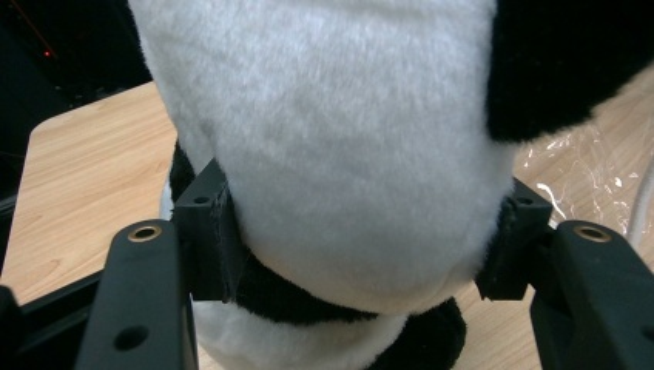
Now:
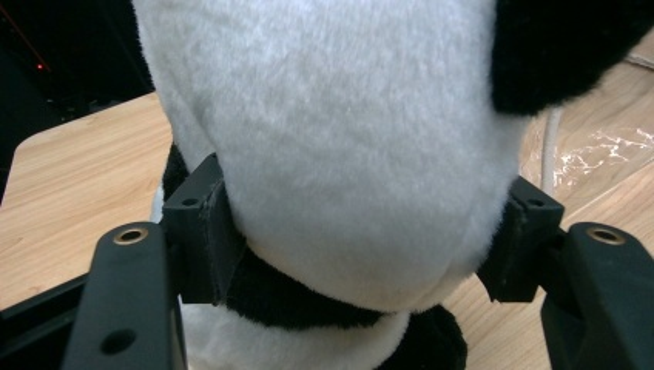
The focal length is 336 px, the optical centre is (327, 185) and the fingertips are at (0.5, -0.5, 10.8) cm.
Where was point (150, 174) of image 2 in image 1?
[159, 157]
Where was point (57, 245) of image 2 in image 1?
[75, 222]
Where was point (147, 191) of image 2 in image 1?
[156, 173]
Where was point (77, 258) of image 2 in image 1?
[93, 234]
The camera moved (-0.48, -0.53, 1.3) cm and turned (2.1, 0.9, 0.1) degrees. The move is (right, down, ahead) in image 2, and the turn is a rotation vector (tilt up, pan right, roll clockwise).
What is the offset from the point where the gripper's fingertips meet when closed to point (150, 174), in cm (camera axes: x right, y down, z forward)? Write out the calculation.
Same point in image 1: (159, 157)
Lens distortion: small
With the camera's turn undone = (159, 157) rotated by (-2.1, -0.9, -0.1) degrees = (153, 169)
Disparity in y = 169 - 174 = -5 px, too small to triangulate
Depth by eye ≈ 30.0 cm
Right of the camera = (x - centre x) × depth / focal length = (150 - 327) × 30.0 / 336 = -15.8 cm
Down from the camera = (y - centre y) × depth / focal length = (174 - 185) × 30.0 / 336 = -1.0 cm
Offset = (right, down, depth) - fingertips = (-15.8, -1.0, 30.0) - (0.5, -0.5, 10.8) = (-16.3, -0.5, 19.2) cm
If I closed now, would that point be between the fingertips? no
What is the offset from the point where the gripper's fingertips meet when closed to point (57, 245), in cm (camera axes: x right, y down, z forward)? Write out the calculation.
Same point in image 1: (75, 222)
Lens distortion: small
With the camera's turn undone = (75, 222) rotated by (-2.1, -0.9, -0.1) degrees = (65, 235)
Disparity in y = 235 - 245 = -10 px
Pixels from centre = 235 - 185 = 50 px
Depth = (focal length × move down - pixels from centre × move ahead) / disparity = (336 × (-0.53) - 50 × 1.3) / (-10) = (-178.08 - 65) / (-10) = -243.08 / (-10) = 24.3 cm
Right of the camera ≈ -19.7 cm
Down from the camera ≈ 4.4 cm
Offset = (right, down, depth) - fingertips = (-19.7, 4.4, 24.3) - (0.5, -0.5, 10.8) = (-20.2, 4.9, 13.5) cm
If I closed now, would that point be between the fingertips? no
